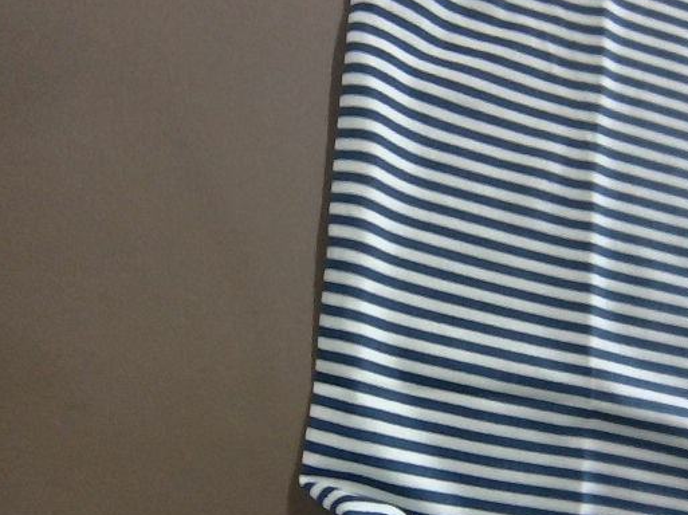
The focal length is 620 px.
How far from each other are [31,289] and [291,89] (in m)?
0.09

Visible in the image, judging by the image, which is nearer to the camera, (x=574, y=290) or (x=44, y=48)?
(x=44, y=48)

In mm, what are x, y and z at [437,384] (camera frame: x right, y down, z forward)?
(27, 37, 181)

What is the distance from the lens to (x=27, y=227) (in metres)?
0.16

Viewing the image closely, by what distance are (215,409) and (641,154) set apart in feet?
0.51

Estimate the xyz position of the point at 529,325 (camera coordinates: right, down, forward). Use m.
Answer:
(0.055, 0.020, 0.190)

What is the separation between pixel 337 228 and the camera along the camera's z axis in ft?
0.58

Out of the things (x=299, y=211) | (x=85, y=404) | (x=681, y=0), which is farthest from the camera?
(x=681, y=0)

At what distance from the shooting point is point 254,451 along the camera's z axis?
168 mm

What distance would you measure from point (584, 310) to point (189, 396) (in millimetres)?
120

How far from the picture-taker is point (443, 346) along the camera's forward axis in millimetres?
183

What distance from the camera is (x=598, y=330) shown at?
0.637 feet

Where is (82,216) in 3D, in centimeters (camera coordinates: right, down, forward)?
(-7.1, -1.1, 16.7)

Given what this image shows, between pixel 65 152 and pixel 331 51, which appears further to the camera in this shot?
pixel 331 51

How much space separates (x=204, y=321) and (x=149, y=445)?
0.119ft

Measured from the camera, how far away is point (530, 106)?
20.2cm

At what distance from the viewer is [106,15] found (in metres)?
0.18

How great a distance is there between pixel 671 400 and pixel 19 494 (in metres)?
0.19

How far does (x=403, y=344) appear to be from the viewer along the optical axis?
181 mm

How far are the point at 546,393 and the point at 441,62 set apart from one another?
0.348ft

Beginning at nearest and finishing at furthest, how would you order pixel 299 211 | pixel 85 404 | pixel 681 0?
pixel 85 404, pixel 299 211, pixel 681 0

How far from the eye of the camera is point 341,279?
0.18 m
